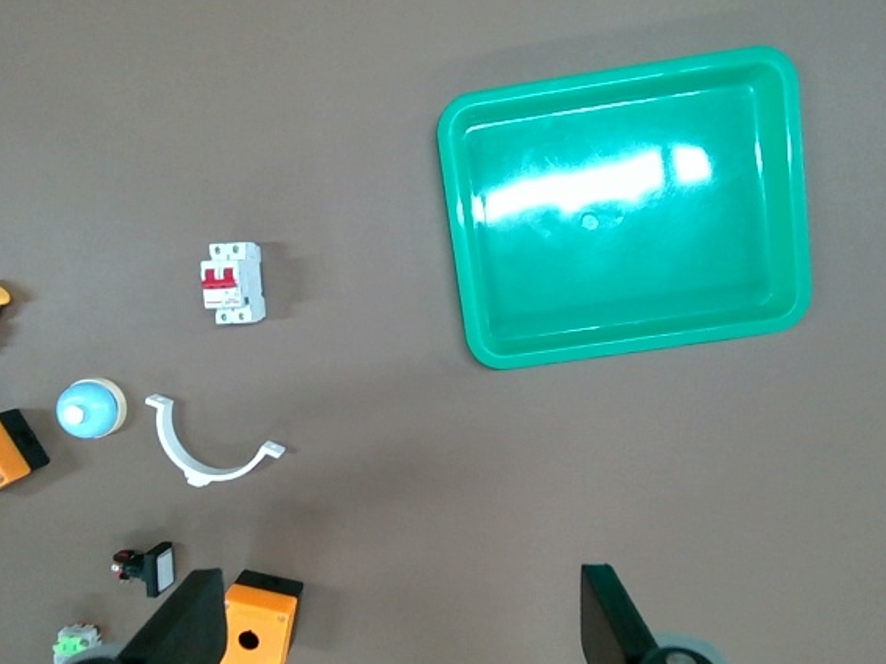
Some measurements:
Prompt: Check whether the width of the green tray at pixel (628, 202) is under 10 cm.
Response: no

